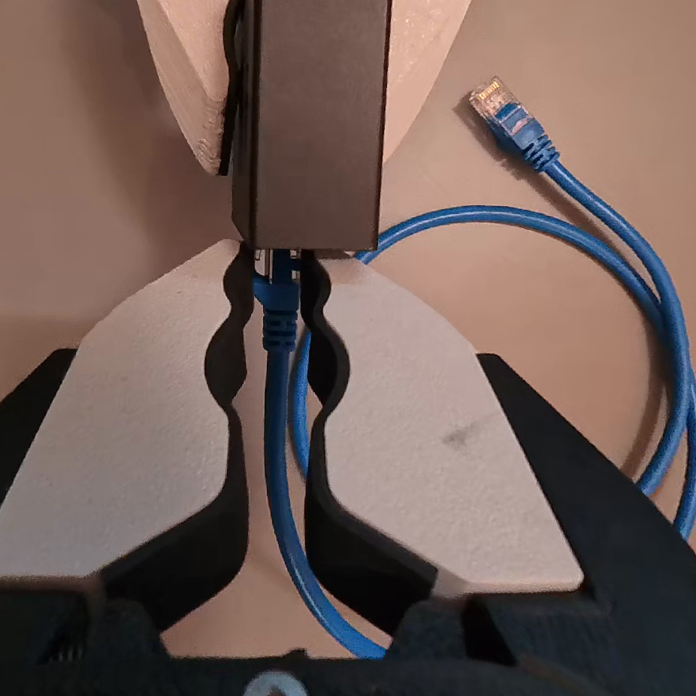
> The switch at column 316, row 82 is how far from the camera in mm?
About 100 millimeters
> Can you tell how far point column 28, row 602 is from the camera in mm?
About 61 millimeters
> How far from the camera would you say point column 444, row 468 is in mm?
About 80 millimeters
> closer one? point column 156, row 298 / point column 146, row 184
Point column 156, row 298
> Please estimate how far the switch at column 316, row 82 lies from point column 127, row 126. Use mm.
About 152 millimeters
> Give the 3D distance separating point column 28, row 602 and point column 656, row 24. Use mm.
About 284 millimeters
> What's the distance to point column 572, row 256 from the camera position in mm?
About 251 millimeters
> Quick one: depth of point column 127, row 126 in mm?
About 221 millimeters
